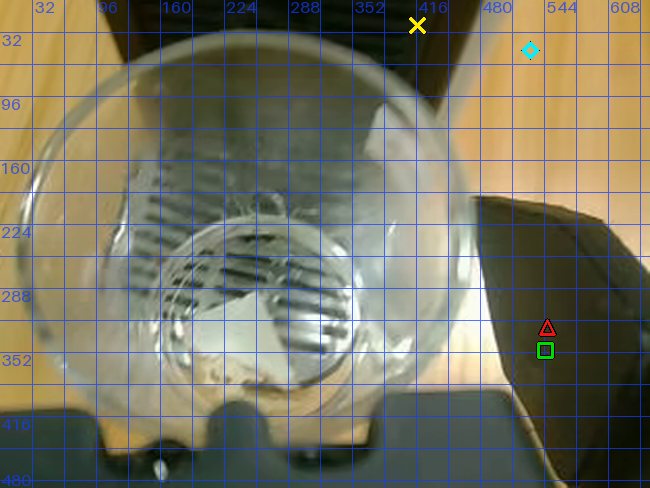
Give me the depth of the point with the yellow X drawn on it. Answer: about 5.3 inches
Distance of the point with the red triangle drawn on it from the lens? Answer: about 4.0 inches
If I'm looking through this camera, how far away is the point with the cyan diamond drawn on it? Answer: about 9.7 inches
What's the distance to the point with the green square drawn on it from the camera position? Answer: about 4.0 inches
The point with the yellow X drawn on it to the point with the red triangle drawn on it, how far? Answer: about 2.7 inches
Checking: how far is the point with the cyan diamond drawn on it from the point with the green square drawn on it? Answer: about 6.9 inches
